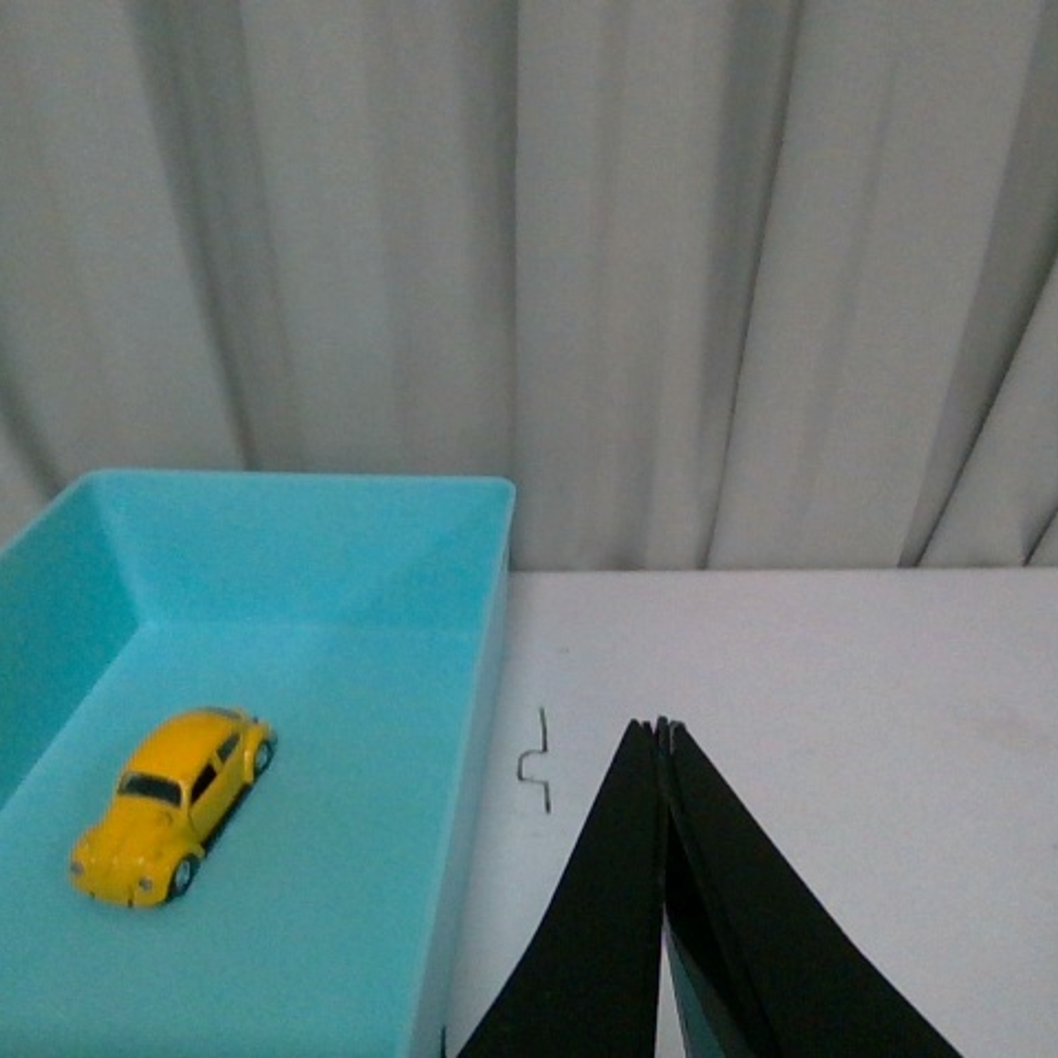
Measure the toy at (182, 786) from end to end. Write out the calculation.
Real size ~ 9.4 cm
Endpoints: (108, 900), (233, 710)
Size in pixels = sqrt((233 - 108)**2 + (900 - 710)**2) = 227 px
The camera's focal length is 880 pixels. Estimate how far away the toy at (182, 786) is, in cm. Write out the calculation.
Depth = focal length * real size / size in pixels = 880 * 9.4 / 227 = 36.4 cm
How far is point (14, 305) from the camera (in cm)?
48.3
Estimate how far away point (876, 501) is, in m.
0.55
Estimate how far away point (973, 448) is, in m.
0.54
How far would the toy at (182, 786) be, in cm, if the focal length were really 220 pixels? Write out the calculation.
Depth = focal length * real size / size in pixels = 220 * 9.4 / 227 = 9.1 cm
